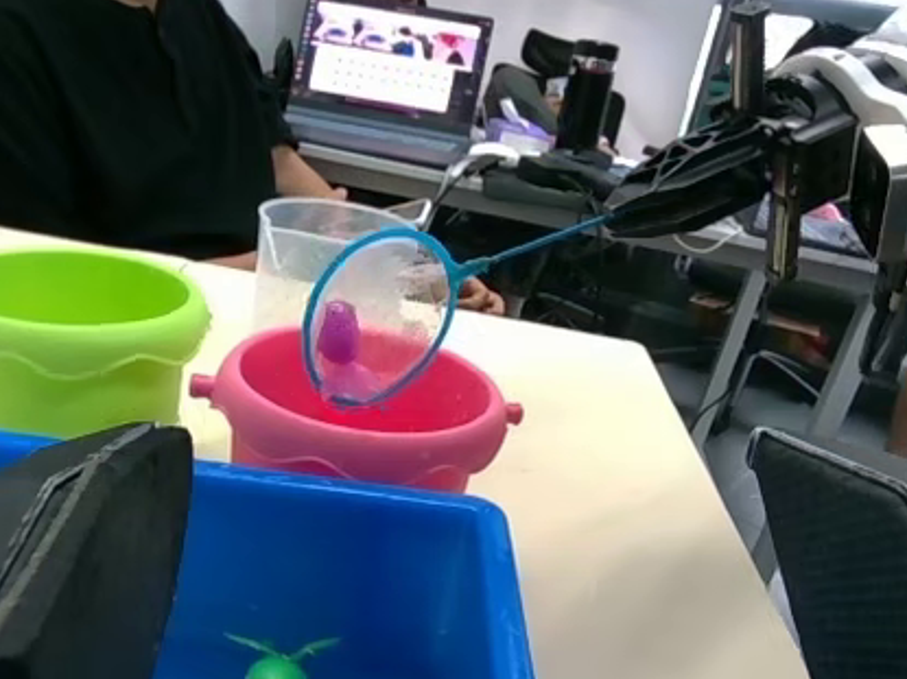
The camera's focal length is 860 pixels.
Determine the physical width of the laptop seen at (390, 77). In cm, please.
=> 30.0cm
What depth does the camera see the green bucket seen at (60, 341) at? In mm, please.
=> 326mm
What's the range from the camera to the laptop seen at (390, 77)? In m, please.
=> 1.388m
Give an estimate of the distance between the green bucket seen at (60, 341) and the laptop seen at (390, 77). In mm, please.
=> 1179mm
